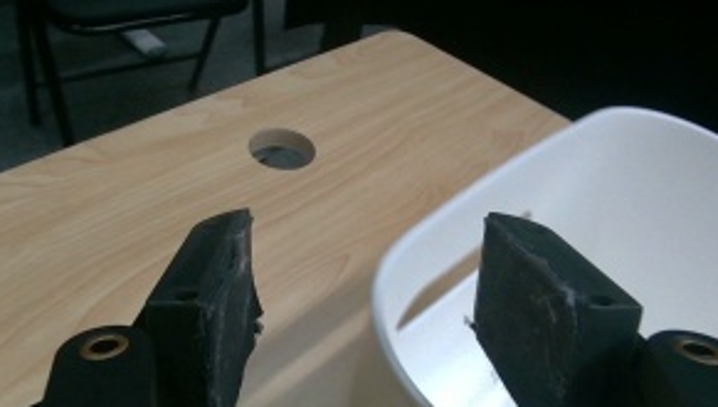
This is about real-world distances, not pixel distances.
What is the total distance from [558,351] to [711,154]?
183 millimetres

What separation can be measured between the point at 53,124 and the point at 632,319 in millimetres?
1470

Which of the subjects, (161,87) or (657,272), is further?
(161,87)

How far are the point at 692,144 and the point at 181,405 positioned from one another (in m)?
0.223

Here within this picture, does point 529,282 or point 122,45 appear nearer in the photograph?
point 529,282

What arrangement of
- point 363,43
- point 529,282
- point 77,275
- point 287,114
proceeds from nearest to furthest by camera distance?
point 529,282 < point 77,275 < point 287,114 < point 363,43

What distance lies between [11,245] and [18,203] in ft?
0.116

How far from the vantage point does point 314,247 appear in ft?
1.094

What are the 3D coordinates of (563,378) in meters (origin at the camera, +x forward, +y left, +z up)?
(0.077, -0.029, -0.025)

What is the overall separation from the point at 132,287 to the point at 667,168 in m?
0.264

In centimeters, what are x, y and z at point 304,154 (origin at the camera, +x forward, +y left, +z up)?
(40.3, 4.1, 3.7)

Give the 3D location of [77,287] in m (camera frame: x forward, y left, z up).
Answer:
(0.277, 0.153, -0.045)

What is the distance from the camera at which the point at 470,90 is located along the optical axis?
1.713 ft

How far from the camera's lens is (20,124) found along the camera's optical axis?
4.159 feet

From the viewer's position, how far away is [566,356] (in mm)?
77

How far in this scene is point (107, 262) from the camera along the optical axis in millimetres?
292

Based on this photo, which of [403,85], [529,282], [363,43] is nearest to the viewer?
[529,282]

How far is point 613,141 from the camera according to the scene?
22.8 centimetres

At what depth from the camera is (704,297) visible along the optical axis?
0.235 metres

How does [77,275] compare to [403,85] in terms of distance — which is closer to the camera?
[77,275]

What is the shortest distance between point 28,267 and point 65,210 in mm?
47

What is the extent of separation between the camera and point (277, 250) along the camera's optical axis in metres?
0.326

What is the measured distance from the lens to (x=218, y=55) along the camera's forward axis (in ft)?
5.184
